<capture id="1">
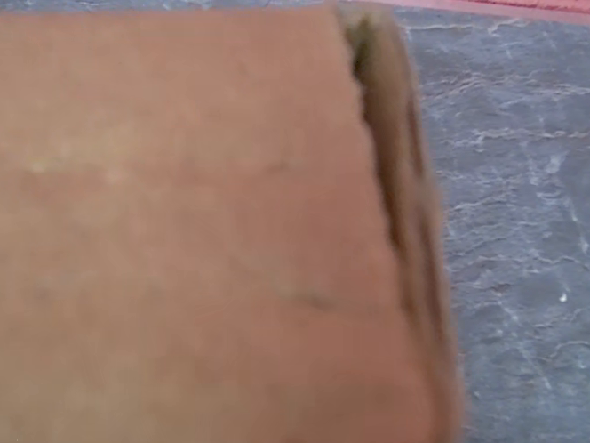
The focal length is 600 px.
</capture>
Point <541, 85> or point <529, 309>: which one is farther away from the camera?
point <541, 85>
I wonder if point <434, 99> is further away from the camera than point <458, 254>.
Yes.
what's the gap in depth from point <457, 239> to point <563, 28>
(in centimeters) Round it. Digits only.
7
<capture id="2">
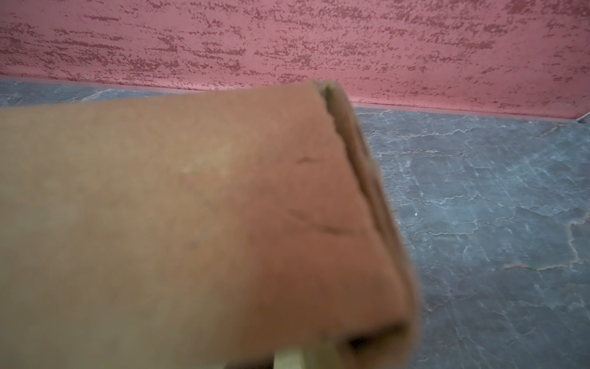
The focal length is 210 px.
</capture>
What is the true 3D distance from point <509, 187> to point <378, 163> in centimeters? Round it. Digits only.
15
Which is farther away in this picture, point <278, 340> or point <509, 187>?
point <509, 187>
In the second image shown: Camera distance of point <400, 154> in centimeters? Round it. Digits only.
25
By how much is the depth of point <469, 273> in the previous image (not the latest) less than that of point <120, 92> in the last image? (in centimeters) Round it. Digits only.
4
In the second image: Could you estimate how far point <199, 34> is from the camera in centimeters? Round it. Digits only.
24
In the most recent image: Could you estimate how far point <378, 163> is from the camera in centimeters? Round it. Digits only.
24
